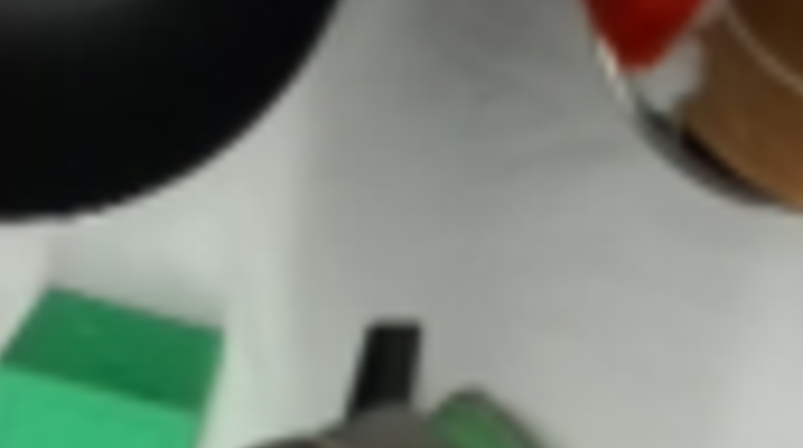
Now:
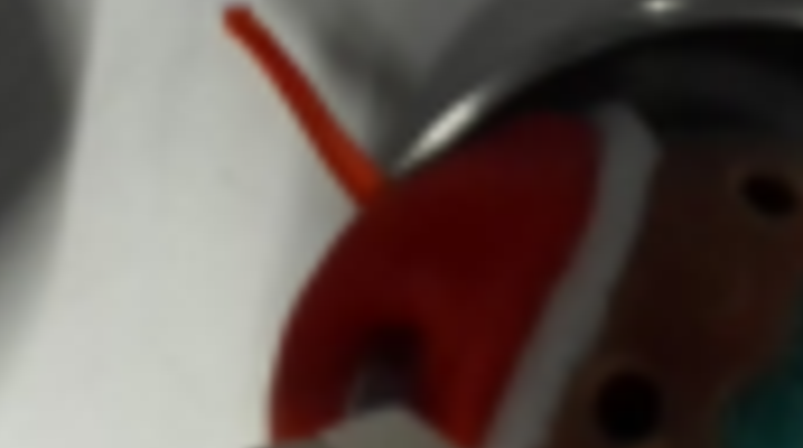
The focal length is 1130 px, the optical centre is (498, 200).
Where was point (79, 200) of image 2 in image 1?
out of view
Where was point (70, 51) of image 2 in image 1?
out of view
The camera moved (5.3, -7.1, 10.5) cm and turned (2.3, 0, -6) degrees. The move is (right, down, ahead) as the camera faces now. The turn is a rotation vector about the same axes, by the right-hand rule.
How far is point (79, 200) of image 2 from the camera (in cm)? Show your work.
Match in image 1: out of view, so can't triangulate
Depth by eye ≈ 20.8 cm
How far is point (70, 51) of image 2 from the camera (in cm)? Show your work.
Match in image 1: out of view, so can't triangulate
Depth by eye ≈ 20.1 cm
